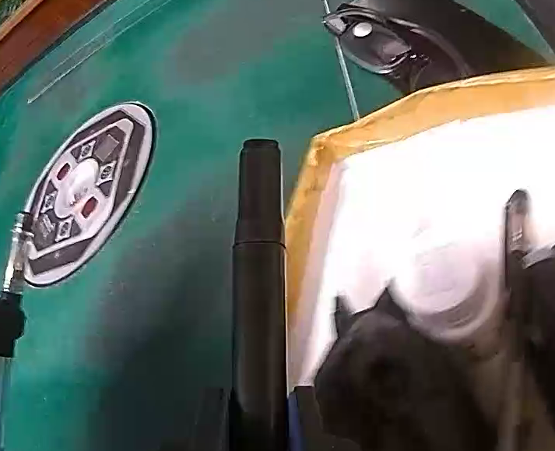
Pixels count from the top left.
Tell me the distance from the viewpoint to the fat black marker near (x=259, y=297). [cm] ~12.4 centimetres
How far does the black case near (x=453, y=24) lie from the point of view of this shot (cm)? ~26.1 centimetres
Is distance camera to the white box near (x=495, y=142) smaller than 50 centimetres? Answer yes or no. yes
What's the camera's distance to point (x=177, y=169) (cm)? ~35.1 centimetres
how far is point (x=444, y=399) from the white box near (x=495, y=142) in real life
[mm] ~119 millimetres
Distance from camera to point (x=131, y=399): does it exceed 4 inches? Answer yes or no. yes
